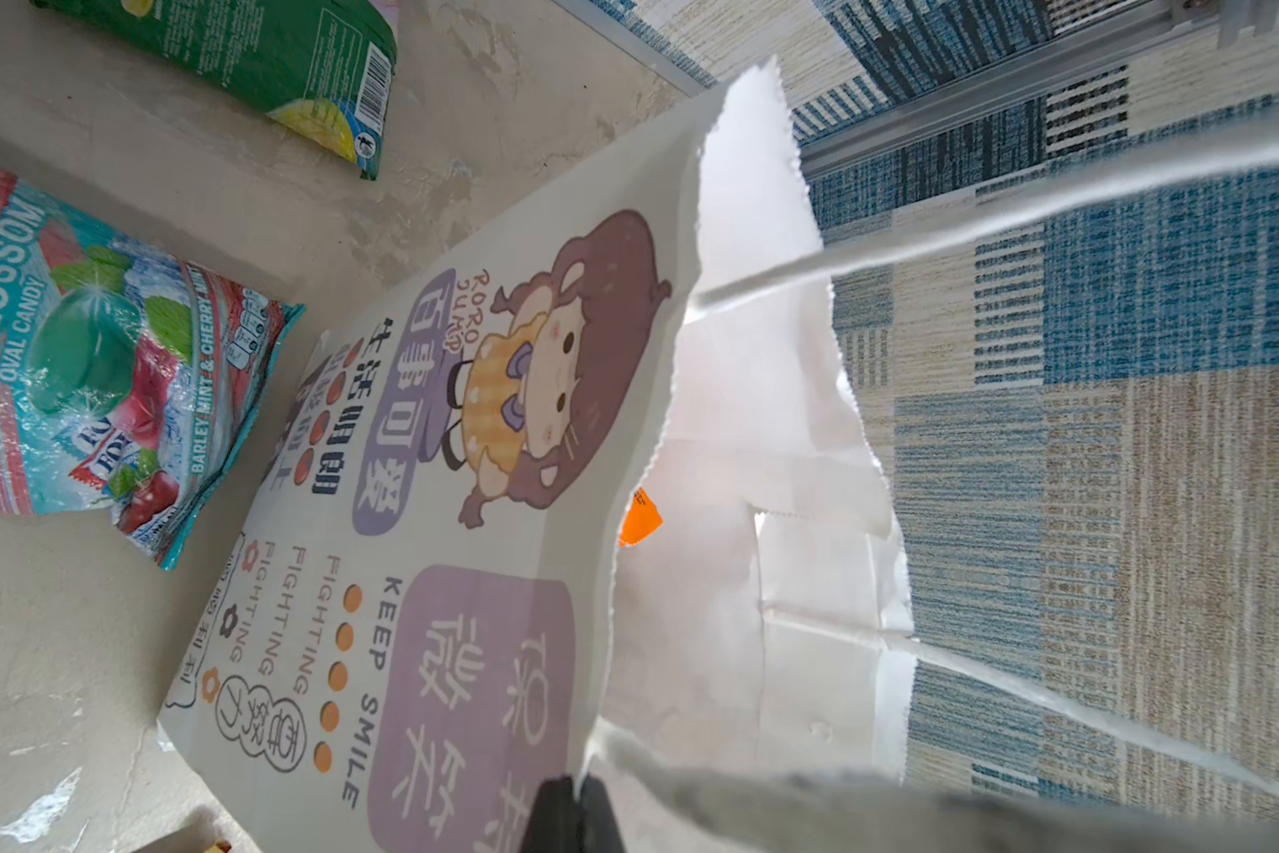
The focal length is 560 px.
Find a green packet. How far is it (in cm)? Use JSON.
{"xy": [302, 57], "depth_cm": 27.9}
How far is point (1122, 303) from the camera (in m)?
0.551
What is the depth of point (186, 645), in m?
0.276
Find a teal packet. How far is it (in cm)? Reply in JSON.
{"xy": [33, 370], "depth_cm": 20.4}
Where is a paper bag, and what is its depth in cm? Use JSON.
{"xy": [397, 682], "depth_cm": 13.4}
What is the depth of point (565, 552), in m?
0.108
